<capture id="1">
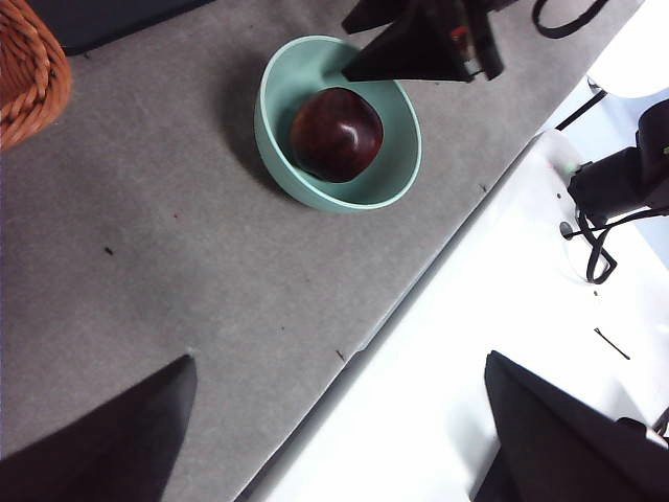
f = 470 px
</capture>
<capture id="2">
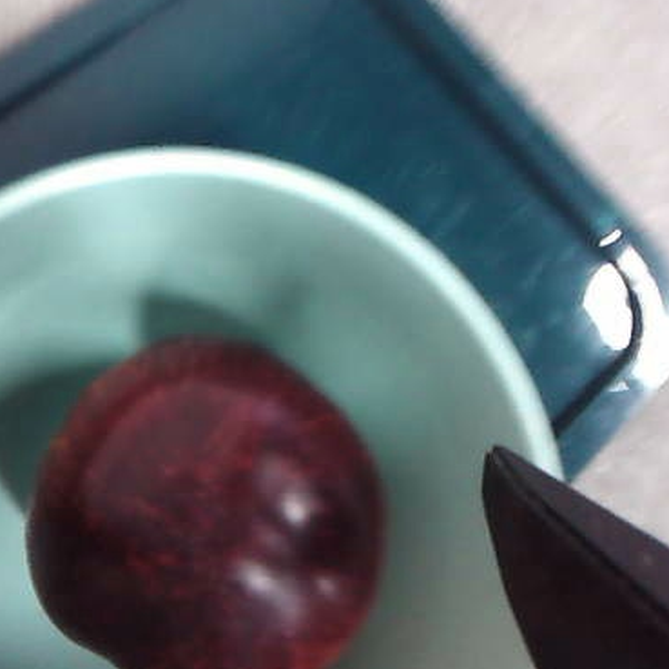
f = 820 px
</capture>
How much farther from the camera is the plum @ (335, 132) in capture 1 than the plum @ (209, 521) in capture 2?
17.4 cm
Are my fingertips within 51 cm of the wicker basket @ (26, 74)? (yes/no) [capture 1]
Yes
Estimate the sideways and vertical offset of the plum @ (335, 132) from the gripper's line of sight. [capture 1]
Left: 0.6 cm / up: 3.6 cm
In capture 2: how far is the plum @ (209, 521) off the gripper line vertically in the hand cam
Down: 1.0 cm
